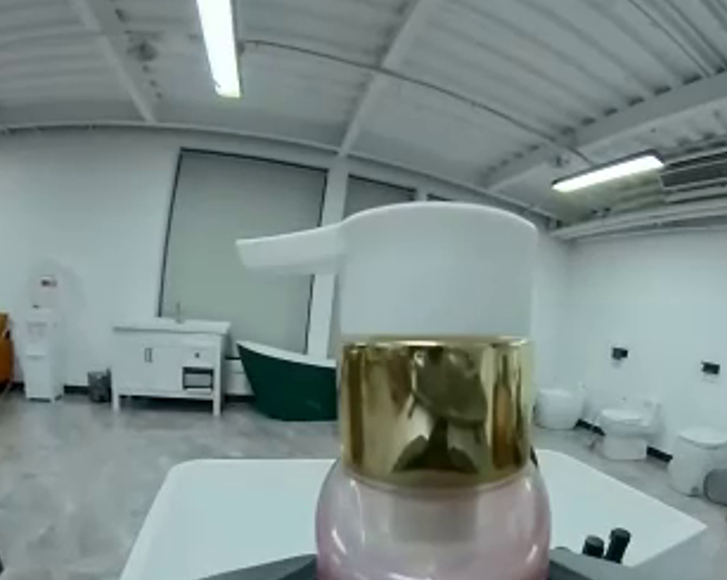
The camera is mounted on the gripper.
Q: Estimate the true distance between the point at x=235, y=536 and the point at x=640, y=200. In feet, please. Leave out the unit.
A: 14.4
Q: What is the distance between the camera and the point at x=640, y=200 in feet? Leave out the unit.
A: 10.5
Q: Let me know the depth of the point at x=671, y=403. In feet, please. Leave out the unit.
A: 8.7
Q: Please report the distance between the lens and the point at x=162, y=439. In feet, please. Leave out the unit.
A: 7.8
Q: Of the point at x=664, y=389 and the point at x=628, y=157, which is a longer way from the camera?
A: point at x=664, y=389
